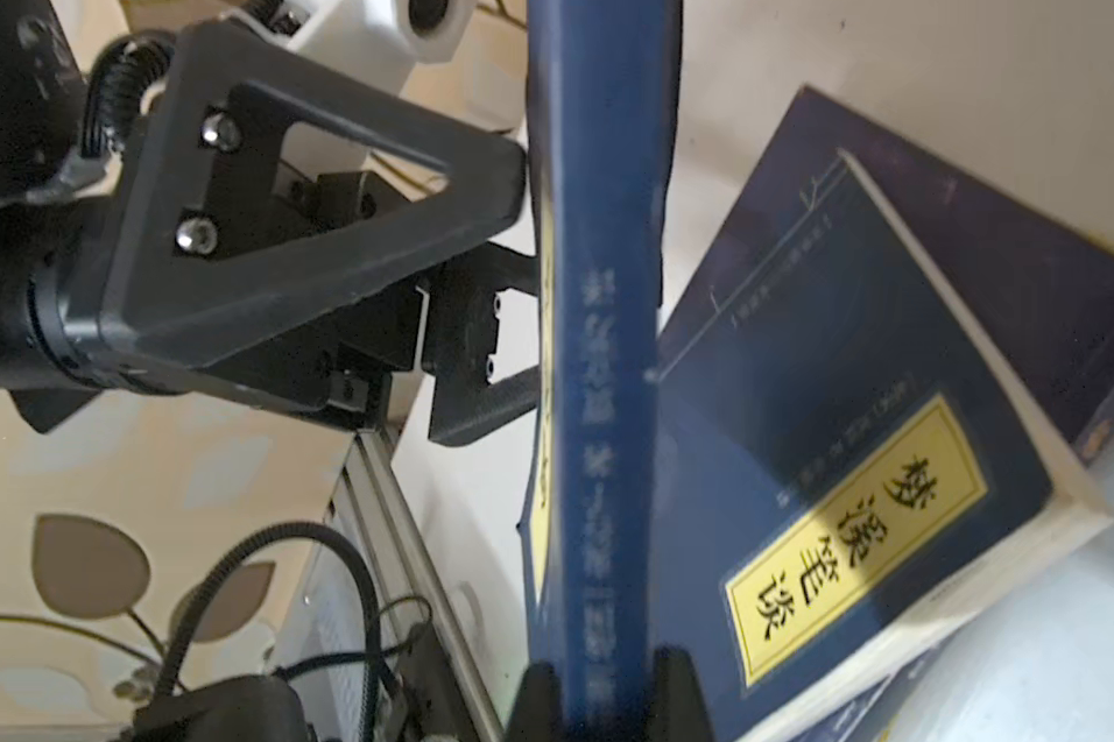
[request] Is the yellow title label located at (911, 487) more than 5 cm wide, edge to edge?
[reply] No
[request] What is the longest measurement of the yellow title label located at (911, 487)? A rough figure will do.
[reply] 8 cm
